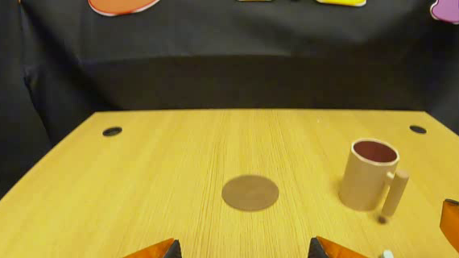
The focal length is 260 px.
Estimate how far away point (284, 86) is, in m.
0.652
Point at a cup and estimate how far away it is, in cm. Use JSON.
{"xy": [371, 172], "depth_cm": 31.3}
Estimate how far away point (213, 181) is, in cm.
41.6
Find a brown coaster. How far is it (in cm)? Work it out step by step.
Pixel: (250, 190)
Edge pixels: (222, 193), (278, 193)
Size in the image = 278 - 222 = 56 px
True size ~ 8.5 cm
Distance from the camera = focal length * true size / size in the image = 260 * 8.5 / 56 = 39.5 cm
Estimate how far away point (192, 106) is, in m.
0.674
